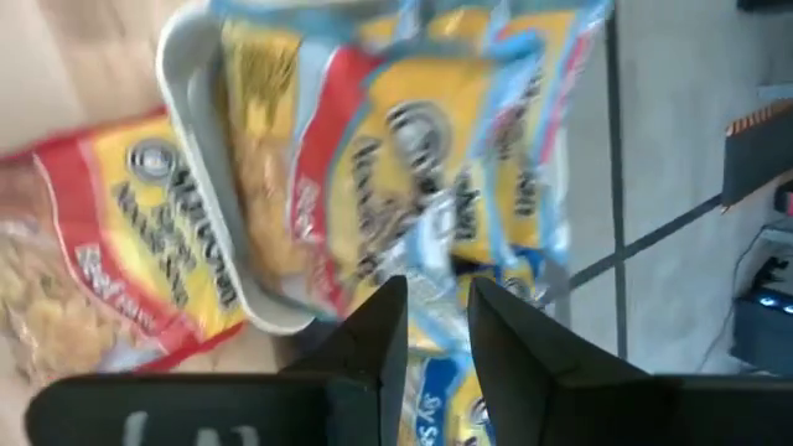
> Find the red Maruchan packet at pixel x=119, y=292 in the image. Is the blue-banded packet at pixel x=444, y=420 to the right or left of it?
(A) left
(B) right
B
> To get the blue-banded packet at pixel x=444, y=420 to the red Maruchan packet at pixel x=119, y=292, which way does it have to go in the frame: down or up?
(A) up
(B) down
A
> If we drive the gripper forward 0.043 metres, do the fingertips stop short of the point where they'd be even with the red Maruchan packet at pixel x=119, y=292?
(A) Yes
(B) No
A
